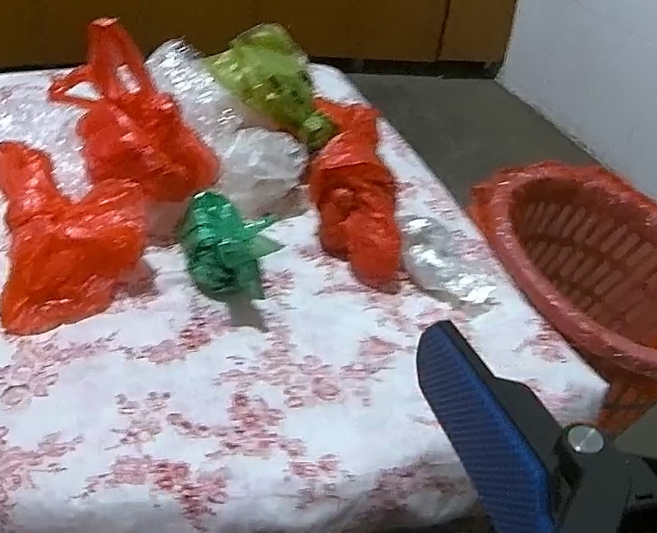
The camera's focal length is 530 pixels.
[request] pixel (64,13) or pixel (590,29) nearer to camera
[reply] pixel (64,13)
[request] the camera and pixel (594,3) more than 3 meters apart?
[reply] No.
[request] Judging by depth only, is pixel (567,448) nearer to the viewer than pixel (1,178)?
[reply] Yes.
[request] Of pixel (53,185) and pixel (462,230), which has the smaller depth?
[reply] pixel (53,185)
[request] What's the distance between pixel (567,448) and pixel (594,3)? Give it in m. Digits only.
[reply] 2.098
